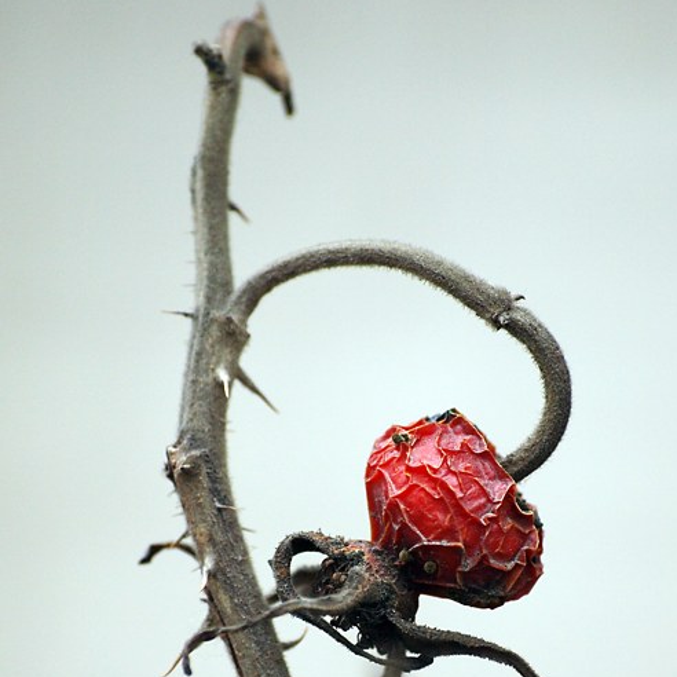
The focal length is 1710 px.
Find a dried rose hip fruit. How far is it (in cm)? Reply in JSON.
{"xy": [453, 512], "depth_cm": 15.1}
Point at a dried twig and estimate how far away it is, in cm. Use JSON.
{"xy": [242, 592], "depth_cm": 15.4}
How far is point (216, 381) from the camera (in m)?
0.158
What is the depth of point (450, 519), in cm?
15.1
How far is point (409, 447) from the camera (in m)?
0.154
